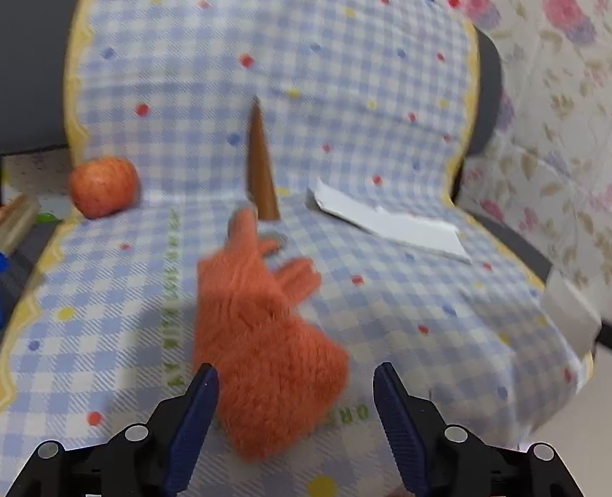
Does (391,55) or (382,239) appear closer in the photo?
(382,239)

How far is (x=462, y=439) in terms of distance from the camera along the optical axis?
64 mm

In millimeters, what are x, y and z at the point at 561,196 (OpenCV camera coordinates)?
(552, -135, 526)

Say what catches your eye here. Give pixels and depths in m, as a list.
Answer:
- blue checked cloth (395, 300): 0.247 m
- apple (104, 186): 0.279 m
- orange glove (260, 331): 0.154 m
- brown cone (260, 165): 0.340 m
- torn white paper sheet (390, 222): 0.387 m

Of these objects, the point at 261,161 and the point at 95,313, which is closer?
the point at 95,313

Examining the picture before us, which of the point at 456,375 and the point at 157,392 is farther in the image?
the point at 456,375

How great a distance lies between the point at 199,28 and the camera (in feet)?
0.92

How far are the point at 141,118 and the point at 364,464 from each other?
1.239ft

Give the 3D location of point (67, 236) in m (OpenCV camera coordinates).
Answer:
(-0.243, -0.021, 0.264)

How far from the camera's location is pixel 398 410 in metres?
0.08

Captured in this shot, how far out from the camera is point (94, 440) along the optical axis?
0.12 m

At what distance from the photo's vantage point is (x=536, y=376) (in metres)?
0.21

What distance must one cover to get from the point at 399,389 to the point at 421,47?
0.49 m

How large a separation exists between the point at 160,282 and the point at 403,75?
0.41 meters

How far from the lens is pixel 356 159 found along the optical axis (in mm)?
449

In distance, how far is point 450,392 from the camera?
182mm

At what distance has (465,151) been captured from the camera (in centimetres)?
49.2

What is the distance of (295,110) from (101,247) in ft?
0.89
